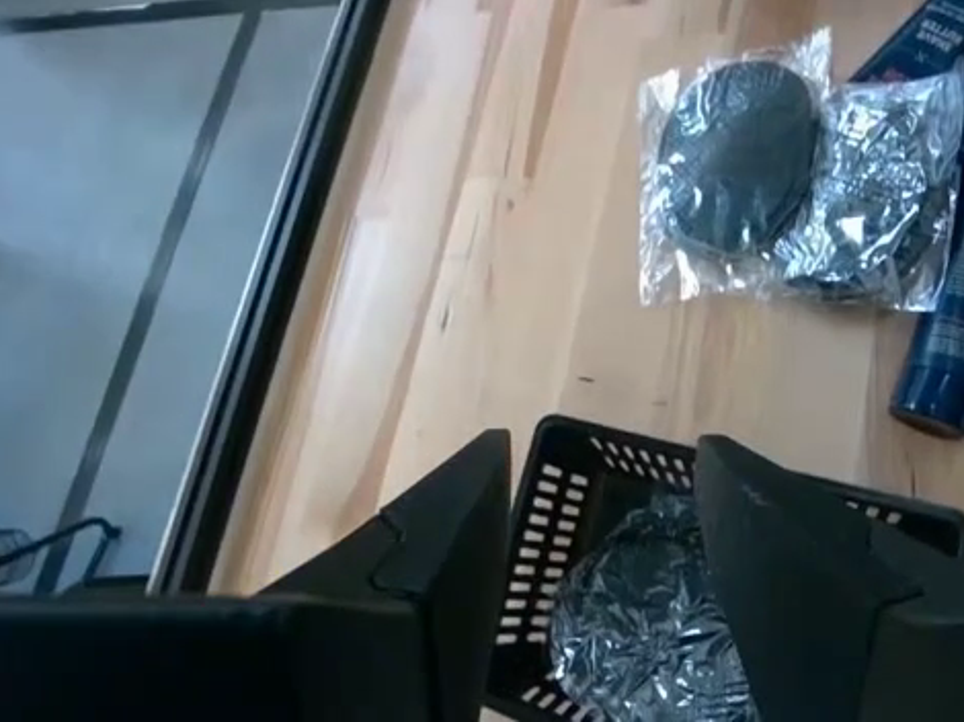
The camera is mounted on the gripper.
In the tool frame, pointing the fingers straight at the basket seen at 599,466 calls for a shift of 15 millimeters to the right and 90 millimeters down.
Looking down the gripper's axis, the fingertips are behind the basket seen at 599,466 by 165 millimeters.
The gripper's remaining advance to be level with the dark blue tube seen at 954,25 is 223 millimeters.
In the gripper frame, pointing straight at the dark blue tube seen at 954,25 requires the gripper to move up.
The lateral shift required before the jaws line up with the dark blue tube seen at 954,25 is 169 millimeters to the right.
